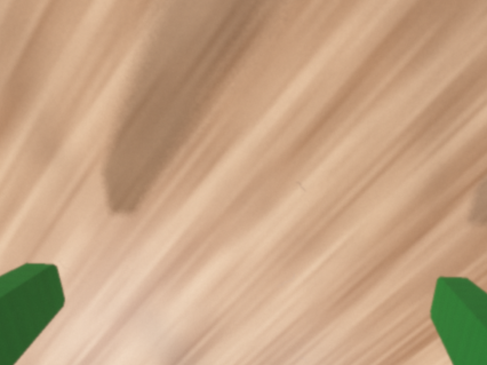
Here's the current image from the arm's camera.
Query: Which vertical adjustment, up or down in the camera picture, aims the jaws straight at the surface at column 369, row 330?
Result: down
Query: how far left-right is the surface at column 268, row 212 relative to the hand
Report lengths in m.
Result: 0.004 m right
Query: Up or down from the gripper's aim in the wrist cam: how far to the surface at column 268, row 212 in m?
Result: 0.014 m up
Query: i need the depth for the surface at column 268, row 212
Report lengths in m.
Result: ~0.109 m
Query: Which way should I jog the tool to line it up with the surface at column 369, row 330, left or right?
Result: right
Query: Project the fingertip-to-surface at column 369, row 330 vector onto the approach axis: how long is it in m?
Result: ~0.020 m
